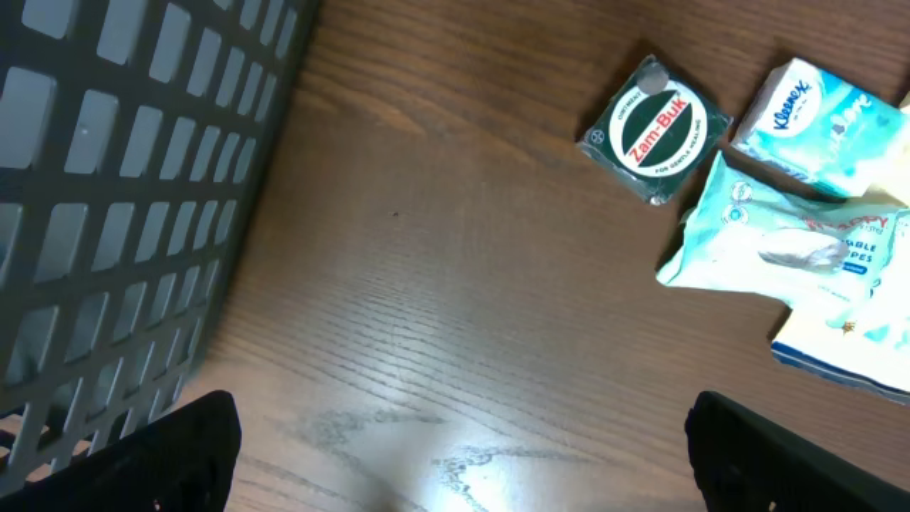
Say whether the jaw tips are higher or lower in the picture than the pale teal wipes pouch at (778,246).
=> In the picture, the jaw tips appear lower than the pale teal wipes pouch at (778,246).
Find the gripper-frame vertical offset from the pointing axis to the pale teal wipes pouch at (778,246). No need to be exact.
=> You'd move 4 cm down.
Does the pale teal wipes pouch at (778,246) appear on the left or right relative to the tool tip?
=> The pale teal wipes pouch at (778,246)? right.
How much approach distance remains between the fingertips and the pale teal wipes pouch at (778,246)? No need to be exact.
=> 16 cm ahead.
